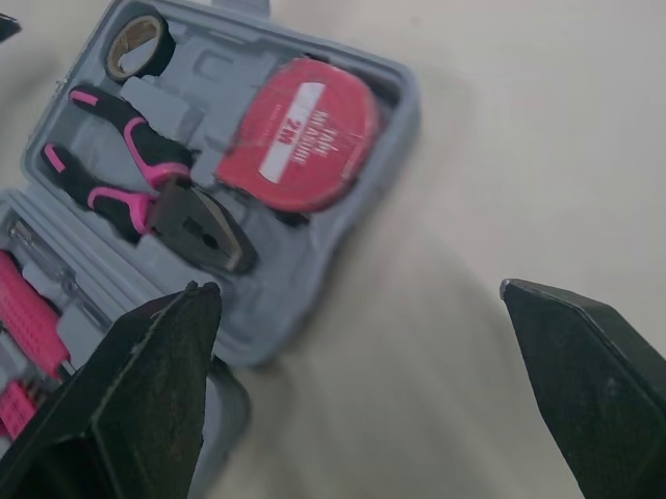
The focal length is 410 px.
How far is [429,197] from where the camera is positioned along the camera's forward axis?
15.8cm

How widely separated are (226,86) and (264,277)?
0.325 feet

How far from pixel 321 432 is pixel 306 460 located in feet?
0.04

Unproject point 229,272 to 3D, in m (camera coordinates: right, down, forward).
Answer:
(-0.041, 0.010, 0.160)

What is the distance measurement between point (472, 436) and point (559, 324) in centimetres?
7.0

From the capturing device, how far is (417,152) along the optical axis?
0.17 meters

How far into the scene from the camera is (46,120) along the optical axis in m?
0.23

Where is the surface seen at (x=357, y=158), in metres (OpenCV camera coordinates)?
(0.008, -0.032, 0.148)

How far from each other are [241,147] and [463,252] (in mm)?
96

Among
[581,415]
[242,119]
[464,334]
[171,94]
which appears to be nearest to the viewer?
[581,415]

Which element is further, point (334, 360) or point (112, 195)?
point (112, 195)

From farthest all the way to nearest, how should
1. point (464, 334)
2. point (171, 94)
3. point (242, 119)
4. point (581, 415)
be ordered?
point (171, 94)
point (242, 119)
point (464, 334)
point (581, 415)

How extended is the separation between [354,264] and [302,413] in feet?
0.20

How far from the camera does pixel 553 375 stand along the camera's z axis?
3.04 inches

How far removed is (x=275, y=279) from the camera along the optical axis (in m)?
0.16

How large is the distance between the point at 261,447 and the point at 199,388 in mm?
86

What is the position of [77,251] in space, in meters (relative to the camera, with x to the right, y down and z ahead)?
(-0.125, 0.002, 0.197)

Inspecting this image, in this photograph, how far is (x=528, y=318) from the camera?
3.43 inches

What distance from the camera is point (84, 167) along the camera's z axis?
22.5 cm

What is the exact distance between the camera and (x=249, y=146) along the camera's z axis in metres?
0.17

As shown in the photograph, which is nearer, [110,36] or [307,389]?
[307,389]

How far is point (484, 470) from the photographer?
0.12 metres

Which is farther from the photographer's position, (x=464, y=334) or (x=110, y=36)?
(x=110, y=36)
